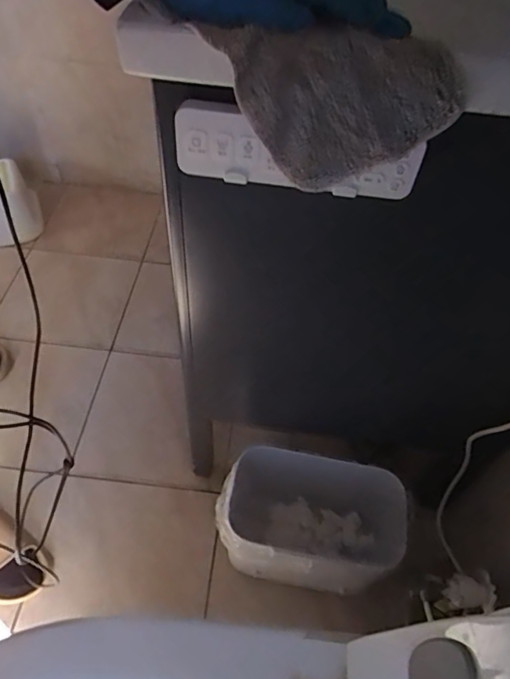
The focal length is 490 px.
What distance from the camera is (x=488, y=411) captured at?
66.4 centimetres

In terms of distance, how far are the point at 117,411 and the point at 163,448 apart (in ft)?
0.444

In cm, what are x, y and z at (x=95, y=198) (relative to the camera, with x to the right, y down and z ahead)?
(-43.6, -38.8, 134.2)

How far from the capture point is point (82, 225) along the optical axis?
129.5 cm

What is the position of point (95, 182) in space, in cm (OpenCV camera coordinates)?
(-44.9, -44.3, 138.2)

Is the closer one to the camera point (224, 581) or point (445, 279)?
point (445, 279)

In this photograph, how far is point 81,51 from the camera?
1.210 m

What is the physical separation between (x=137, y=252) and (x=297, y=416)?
0.656 meters

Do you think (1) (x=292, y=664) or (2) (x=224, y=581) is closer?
(1) (x=292, y=664)

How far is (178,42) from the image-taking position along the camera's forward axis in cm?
31.5

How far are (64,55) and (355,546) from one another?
131.6cm

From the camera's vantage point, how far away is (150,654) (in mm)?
445

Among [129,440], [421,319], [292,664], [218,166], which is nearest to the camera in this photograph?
[218,166]

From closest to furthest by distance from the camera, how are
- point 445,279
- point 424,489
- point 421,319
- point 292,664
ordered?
point 292,664 < point 445,279 < point 421,319 < point 424,489

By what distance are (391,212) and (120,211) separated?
98.9 cm

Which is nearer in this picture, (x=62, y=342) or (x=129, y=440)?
(x=129, y=440)

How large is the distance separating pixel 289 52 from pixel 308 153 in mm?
68

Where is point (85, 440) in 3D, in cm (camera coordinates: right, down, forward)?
(-33.9, 20.3, 97.9)

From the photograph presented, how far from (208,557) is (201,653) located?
0.413m

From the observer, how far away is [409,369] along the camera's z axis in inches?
27.74

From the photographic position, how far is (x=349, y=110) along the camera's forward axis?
34.3 centimetres

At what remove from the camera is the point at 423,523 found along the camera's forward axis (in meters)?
0.828

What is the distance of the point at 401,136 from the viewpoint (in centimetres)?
35.2
